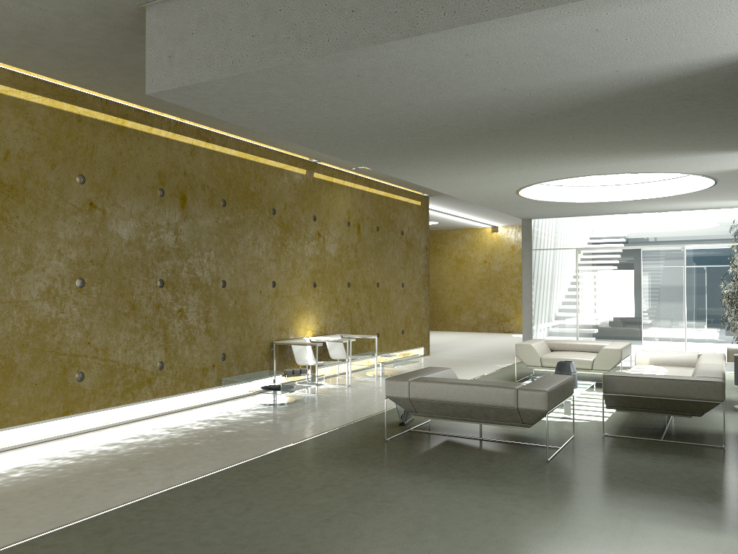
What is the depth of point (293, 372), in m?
7.947
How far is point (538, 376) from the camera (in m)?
7.830
